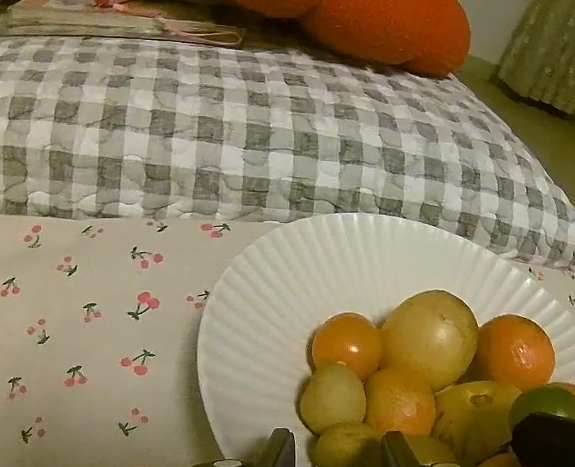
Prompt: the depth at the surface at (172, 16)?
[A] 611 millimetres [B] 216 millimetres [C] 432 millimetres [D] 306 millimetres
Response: C

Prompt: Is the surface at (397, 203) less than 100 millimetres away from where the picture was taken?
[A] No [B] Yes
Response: A

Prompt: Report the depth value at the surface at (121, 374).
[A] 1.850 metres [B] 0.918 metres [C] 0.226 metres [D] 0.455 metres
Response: C

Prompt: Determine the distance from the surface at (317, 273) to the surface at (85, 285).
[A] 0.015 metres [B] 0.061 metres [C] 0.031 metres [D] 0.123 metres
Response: D

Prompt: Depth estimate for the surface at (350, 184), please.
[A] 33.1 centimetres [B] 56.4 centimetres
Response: A

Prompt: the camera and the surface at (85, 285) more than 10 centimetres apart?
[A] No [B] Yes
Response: B

